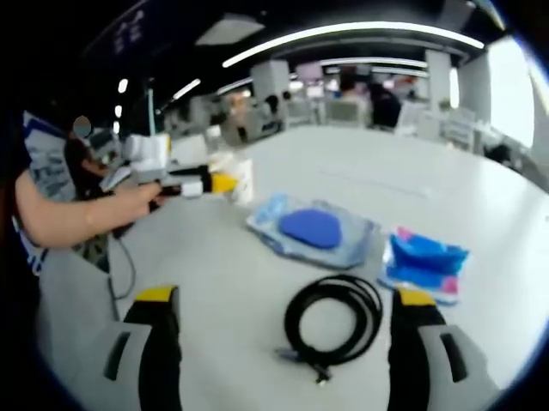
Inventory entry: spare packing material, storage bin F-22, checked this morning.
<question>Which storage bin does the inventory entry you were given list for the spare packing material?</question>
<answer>Bin F-22</answer>
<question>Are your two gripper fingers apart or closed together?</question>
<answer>Apart</answer>
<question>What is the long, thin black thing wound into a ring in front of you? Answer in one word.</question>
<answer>Cable</answer>
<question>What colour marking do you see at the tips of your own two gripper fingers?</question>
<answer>The tips of both fingers are marked with yellow.</answer>
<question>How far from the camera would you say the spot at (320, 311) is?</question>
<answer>approx. 18.0 centimetres</answer>
